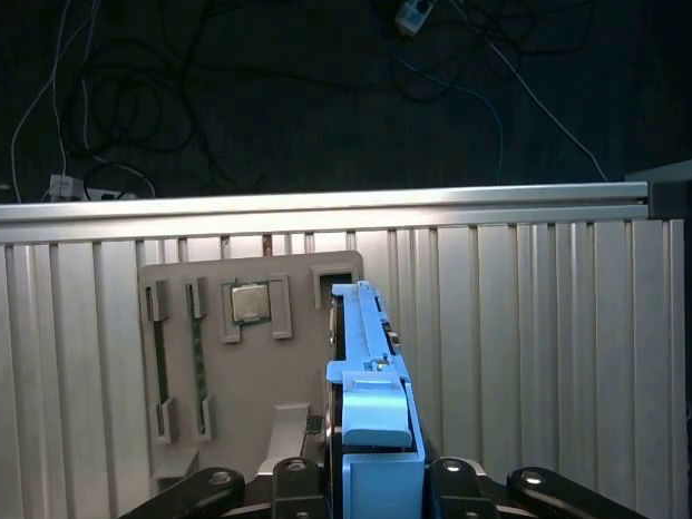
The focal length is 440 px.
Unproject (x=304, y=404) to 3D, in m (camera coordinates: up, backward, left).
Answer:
(-0.139, -0.418, 0.039)

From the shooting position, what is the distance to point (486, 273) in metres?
0.435

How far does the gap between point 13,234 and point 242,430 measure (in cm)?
28.3

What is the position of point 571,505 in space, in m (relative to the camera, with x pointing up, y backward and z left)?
(-0.054, -0.096, -0.050)

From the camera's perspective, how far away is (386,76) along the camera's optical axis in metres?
1.269

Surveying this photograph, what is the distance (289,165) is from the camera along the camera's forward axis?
4.118ft

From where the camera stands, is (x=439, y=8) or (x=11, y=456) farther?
(x=439, y=8)

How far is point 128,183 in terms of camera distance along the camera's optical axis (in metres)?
1.236

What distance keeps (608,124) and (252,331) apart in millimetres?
1343

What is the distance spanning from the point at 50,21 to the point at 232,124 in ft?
1.903

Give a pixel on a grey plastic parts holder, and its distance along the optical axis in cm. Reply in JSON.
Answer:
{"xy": [210, 359], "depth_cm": 41.1}

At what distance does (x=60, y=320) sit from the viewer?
0.409 metres

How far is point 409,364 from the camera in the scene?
43.2 centimetres

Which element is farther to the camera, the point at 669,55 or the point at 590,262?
the point at 669,55

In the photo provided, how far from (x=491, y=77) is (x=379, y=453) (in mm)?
1381

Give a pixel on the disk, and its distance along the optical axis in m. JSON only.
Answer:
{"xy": [370, 382], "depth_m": 0.119}

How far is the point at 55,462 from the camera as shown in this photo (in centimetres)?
41.1

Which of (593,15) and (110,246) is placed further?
(593,15)

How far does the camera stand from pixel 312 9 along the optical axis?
4.097ft
